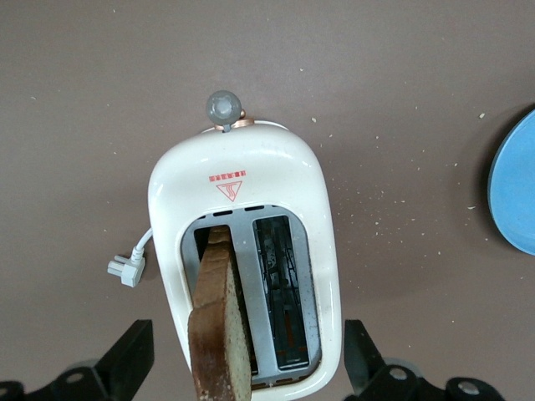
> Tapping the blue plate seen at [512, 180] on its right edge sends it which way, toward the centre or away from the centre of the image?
toward the centre
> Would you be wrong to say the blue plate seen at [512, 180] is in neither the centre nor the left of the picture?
no
